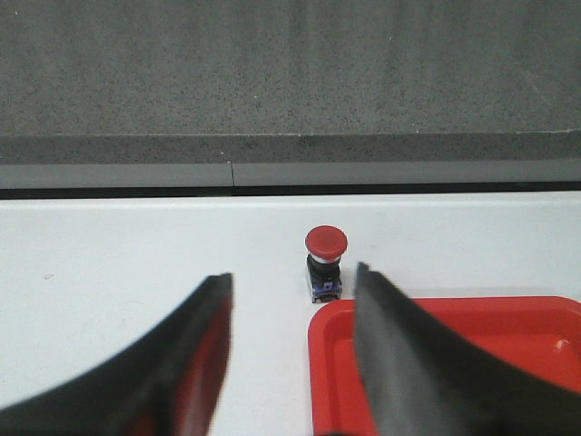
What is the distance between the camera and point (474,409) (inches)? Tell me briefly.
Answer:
Somewhere near 2.5 inches.
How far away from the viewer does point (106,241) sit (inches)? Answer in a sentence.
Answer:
I'd estimate 19.8 inches.
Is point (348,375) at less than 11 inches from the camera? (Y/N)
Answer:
N
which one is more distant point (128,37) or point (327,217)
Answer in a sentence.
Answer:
Point (128,37) is further.
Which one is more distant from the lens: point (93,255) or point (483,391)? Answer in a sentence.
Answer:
It would be point (93,255).
